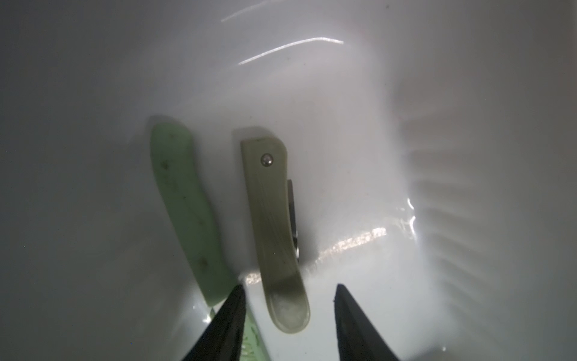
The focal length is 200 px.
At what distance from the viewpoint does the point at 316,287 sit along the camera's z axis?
0.398ft

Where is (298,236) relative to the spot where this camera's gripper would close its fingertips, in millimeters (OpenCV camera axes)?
(6, -21, 20)

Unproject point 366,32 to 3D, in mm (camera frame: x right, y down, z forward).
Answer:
(37, -66, 97)

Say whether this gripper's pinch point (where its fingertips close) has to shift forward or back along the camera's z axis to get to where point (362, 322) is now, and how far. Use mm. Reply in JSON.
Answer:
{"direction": "back", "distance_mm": 25}

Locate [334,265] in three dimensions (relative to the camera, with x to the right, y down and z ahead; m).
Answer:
(0.028, 0.048, 0.120)

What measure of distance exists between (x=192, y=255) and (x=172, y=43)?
0.096 metres

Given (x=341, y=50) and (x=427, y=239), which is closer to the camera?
(x=341, y=50)

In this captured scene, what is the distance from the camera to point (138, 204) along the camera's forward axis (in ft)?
0.342

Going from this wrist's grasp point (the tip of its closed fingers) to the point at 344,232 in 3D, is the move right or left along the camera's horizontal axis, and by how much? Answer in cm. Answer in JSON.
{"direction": "right", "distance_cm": 3.2}

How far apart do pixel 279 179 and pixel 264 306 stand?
74 mm

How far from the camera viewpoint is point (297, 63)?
98mm

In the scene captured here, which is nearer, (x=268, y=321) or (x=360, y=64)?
(x=360, y=64)

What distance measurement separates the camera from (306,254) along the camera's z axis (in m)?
0.117

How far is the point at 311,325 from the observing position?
125mm

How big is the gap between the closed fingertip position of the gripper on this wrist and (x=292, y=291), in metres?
0.014

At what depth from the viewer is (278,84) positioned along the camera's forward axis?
99 millimetres

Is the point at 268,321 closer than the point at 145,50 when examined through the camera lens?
No

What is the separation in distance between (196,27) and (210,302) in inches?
5.03

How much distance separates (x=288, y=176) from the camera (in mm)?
108

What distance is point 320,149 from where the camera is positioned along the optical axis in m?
0.107

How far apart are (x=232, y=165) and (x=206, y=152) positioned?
14 mm

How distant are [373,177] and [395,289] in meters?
0.071

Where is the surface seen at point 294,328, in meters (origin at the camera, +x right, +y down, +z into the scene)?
(0.004, 0.077, 0.112)

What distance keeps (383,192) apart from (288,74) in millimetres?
78

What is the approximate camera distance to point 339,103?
0.103m
